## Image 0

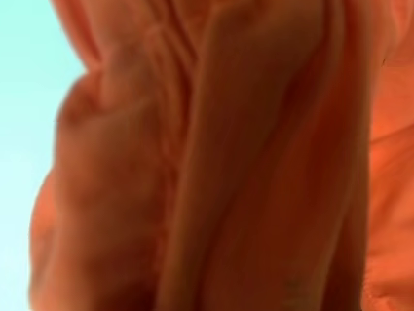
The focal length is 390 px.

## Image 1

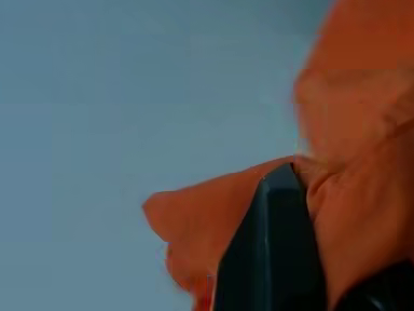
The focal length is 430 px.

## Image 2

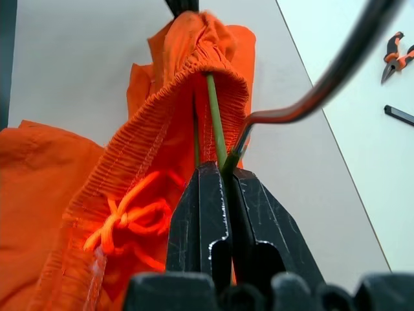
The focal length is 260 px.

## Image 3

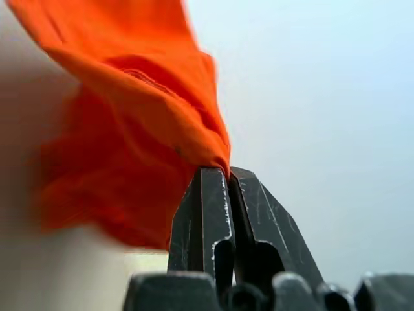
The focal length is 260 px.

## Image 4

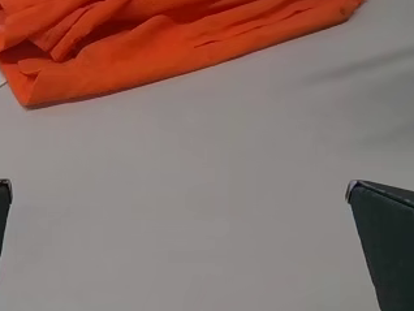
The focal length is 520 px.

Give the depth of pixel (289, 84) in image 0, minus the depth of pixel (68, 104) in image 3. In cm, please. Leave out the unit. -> -9.6
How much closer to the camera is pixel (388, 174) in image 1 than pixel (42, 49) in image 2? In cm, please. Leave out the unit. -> 23.4
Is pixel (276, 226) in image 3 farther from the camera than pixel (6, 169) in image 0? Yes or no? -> No
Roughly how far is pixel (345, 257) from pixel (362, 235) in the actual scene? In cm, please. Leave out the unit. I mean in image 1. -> 0.4
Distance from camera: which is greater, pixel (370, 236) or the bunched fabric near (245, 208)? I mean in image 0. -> pixel (370, 236)
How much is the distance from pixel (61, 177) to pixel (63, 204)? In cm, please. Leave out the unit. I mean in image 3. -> 1.7
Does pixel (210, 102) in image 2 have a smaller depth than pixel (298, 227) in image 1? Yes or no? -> No
